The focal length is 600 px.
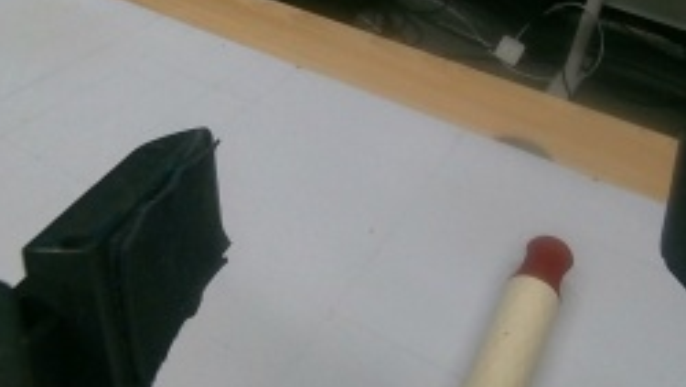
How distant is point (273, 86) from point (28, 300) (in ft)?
1.05

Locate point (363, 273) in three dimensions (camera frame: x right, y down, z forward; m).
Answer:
(0.010, 0.036, 0.274)

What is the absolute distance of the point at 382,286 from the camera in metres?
0.27

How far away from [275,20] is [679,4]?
130.0 centimetres

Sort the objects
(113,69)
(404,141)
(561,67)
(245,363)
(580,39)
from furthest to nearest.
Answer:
(561,67) → (580,39) → (113,69) → (404,141) → (245,363)

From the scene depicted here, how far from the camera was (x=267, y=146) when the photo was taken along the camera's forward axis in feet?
1.11

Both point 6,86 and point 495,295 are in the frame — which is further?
point 6,86

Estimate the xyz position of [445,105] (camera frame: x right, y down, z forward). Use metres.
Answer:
(0.071, -0.060, 0.401)

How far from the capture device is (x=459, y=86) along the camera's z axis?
1.374ft

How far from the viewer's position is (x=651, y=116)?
1.54 metres

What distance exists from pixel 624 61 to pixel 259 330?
1795 millimetres

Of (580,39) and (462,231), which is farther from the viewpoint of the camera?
(580,39)

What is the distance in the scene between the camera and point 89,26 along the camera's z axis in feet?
1.39

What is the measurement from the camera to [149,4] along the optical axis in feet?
1.59

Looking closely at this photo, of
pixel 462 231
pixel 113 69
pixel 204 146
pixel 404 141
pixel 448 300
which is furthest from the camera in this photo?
pixel 113 69

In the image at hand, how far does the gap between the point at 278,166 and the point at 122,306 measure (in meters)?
0.25

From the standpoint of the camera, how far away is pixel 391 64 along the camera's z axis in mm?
437

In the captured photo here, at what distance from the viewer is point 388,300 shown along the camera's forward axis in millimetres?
264

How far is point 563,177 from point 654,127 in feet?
4.54

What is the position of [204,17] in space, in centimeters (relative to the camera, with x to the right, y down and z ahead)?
(-10.9, -13.9, 47.3)

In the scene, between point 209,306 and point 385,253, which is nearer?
point 209,306

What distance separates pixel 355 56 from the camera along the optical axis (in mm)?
443

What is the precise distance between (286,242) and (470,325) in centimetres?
9.2
